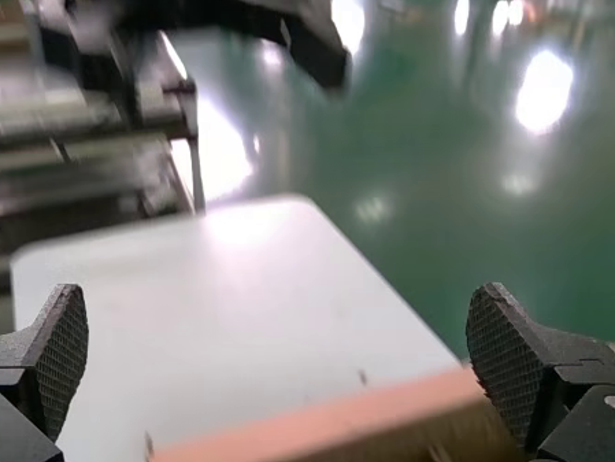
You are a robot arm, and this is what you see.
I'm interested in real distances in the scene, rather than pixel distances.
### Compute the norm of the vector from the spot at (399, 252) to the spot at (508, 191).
0.7 m

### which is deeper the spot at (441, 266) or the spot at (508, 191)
The spot at (508, 191)

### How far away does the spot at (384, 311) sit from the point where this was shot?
0.9 m

